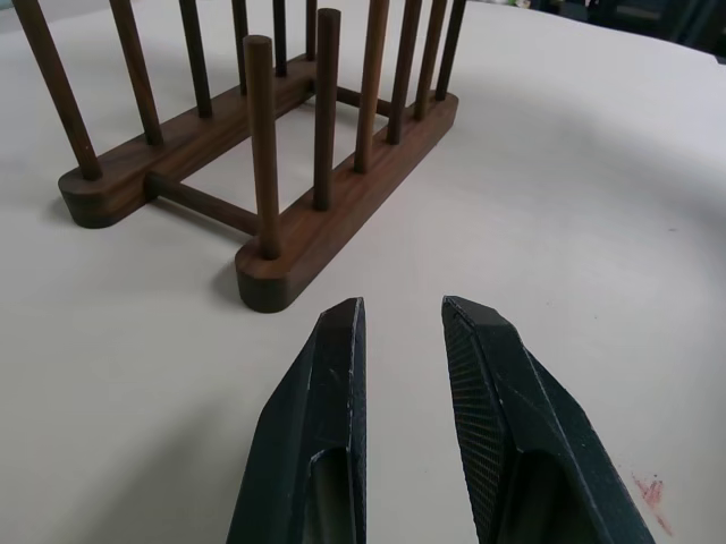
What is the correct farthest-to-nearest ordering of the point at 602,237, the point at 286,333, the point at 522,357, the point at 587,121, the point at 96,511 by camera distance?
the point at 587,121, the point at 602,237, the point at 286,333, the point at 96,511, the point at 522,357

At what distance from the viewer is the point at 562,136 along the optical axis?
1.032 ft

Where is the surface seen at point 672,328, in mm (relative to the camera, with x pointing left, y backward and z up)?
(-132, -189, -23)

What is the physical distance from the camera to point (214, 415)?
0.14 m

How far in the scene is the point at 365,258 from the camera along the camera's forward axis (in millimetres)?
204

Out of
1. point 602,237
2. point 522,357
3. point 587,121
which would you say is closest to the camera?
point 522,357

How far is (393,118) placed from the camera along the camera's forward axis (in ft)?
0.78

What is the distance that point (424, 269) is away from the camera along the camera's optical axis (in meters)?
0.20

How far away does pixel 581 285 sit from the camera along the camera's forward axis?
20.3 cm

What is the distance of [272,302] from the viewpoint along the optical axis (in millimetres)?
173

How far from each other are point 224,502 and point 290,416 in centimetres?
7.5

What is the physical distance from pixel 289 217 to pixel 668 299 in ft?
0.57

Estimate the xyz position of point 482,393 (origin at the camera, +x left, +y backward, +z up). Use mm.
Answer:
(-19, -70, -19)

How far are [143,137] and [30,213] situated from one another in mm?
63

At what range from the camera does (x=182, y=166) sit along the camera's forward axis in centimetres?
23.0

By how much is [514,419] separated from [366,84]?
0.16 metres

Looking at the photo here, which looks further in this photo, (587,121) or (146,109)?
(587,121)

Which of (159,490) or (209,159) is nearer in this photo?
(159,490)

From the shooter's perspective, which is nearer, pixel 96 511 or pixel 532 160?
pixel 96 511

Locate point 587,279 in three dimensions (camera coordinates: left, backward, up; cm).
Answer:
(-10.4, -20.7, -0.2)

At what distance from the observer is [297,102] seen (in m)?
0.30

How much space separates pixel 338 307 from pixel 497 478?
44 mm

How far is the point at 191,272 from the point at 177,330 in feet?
0.10
